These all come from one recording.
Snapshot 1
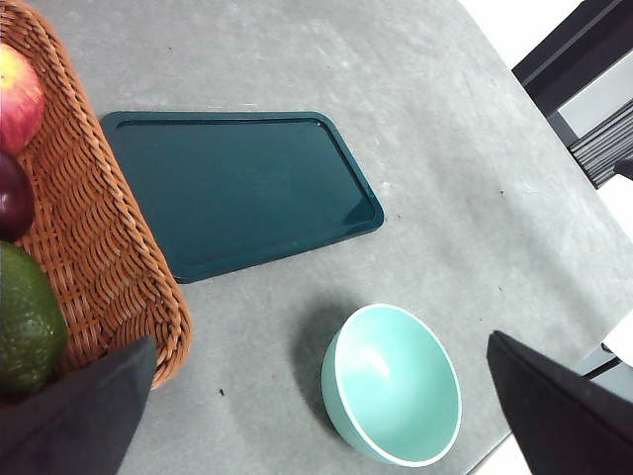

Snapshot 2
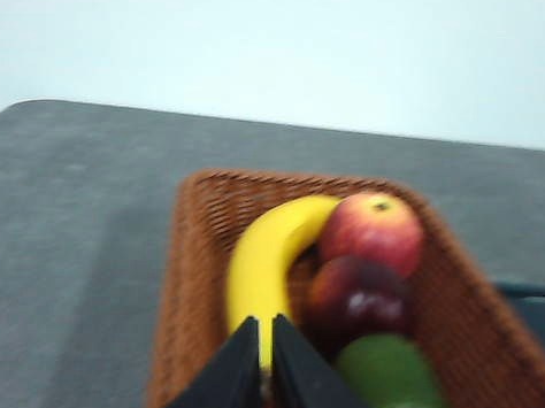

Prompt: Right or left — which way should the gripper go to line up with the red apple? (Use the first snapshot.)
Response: left

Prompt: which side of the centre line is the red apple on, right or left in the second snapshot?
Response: right

